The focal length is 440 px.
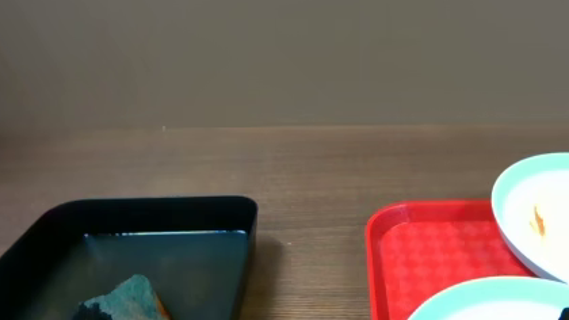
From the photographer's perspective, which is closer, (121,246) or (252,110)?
(121,246)

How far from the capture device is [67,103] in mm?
672

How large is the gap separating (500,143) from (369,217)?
0.230m

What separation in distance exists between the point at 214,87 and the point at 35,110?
0.273 m

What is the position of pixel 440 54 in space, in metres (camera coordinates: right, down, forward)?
(0.202, -0.135, 0.552)

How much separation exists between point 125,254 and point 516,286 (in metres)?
0.318

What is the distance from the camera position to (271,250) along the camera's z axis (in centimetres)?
38.5

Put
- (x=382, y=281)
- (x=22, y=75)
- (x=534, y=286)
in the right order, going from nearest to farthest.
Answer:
(x=534, y=286) < (x=382, y=281) < (x=22, y=75)

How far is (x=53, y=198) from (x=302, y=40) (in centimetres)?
34.4

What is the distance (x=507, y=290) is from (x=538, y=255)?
6.2cm

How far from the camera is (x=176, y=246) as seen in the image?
398 millimetres

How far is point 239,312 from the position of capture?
0.311 metres

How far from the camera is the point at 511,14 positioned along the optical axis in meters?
0.515

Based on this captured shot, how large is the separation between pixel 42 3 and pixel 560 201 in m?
0.650

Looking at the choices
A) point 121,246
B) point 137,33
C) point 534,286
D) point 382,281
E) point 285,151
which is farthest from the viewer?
point 137,33

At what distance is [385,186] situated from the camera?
0.461 metres

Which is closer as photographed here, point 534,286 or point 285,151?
point 534,286

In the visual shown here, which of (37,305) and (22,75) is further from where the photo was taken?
(22,75)

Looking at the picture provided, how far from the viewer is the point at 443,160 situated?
1.631 feet

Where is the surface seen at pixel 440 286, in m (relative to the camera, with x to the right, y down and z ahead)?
(0.119, 0.097, 0.321)

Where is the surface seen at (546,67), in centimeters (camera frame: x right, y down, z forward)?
(34.0, -12.1, 53.8)

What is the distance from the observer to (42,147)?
0.641 m

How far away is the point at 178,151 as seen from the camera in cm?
58.7
